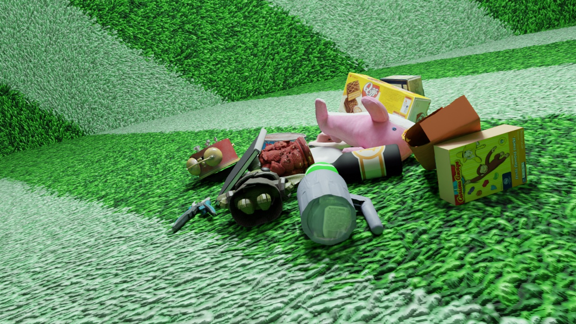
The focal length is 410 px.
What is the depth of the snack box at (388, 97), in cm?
101.5
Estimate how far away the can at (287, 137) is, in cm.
111.0
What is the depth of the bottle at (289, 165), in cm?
86.0
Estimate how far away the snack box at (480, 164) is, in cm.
63.3
